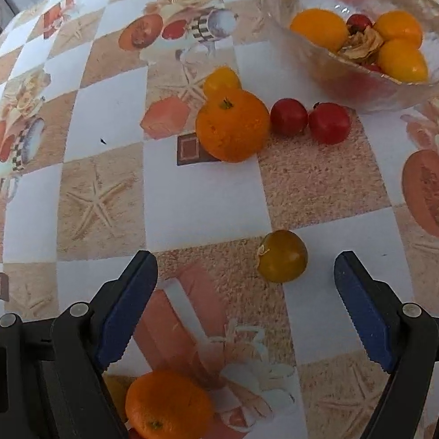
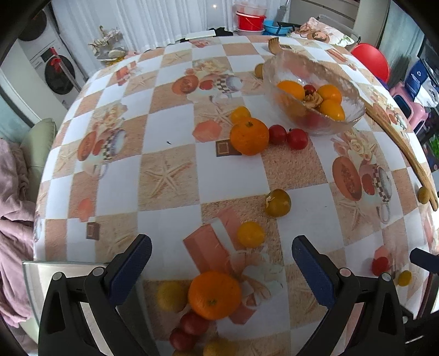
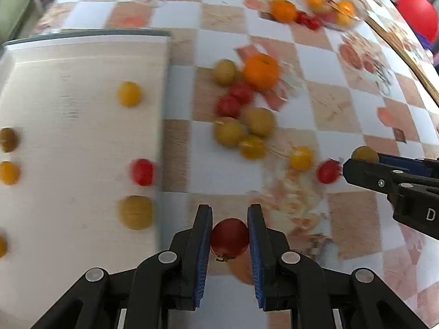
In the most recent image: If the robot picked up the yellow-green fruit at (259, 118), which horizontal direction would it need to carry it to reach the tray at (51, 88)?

Left

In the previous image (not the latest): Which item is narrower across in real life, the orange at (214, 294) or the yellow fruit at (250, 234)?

The yellow fruit

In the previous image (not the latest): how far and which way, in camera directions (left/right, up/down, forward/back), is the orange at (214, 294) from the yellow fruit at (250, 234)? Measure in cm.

Left: 2.7 cm, down: 3.5 cm, back: 2.8 cm

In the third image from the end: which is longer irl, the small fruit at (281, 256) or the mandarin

The mandarin

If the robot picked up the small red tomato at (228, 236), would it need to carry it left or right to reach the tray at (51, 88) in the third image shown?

Left

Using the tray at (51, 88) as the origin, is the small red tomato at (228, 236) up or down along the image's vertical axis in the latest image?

Down

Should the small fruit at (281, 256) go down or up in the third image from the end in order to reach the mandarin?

Up

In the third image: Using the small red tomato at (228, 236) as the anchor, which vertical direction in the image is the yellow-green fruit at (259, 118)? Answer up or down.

Up

